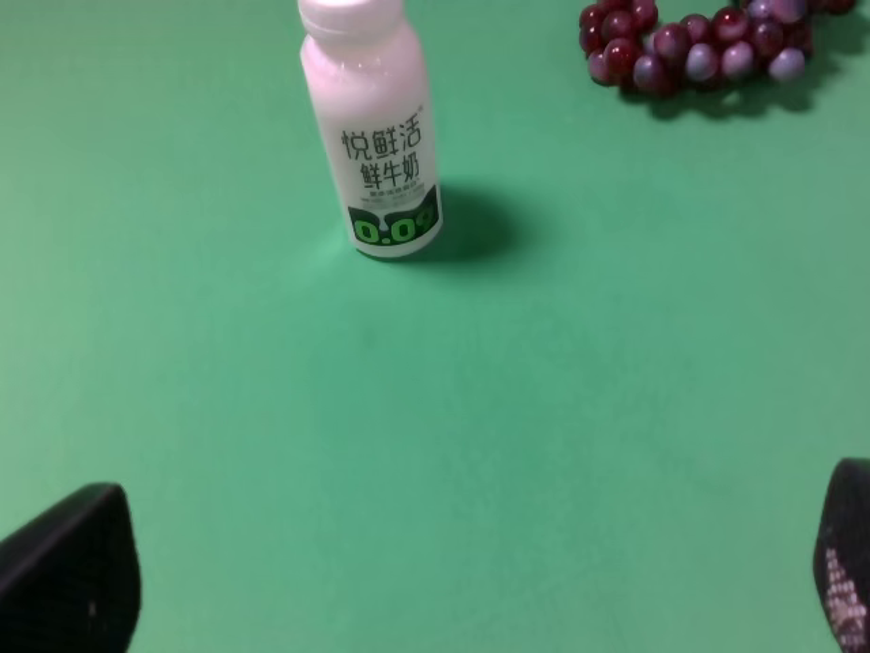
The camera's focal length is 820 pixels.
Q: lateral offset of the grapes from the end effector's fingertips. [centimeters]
13.1 cm to the right

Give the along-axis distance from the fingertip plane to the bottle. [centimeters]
about 23.6 cm

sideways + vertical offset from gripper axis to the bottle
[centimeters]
3.1 cm to the left, 2.0 cm up

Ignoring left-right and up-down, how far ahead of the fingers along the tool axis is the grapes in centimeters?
about 33.7 cm

